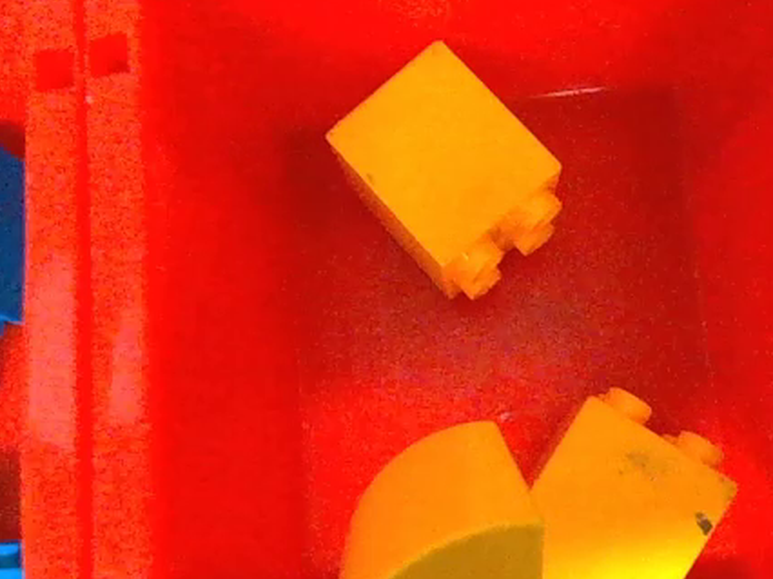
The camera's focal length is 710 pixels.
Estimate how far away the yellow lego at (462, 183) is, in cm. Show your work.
Physical size ≈ 4.7 cm
Edge pixels: (381, 86), (519, 250)
Apparent size = √((519 − 381)² + (250 − 86)²) = 214 px
Distance = focal length × physical size ÷ apparent size = 710 × 4.7 ÷ 214 = 15.6 cm
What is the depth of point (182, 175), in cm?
11.4
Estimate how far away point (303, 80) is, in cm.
15.9
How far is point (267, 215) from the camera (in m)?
0.159
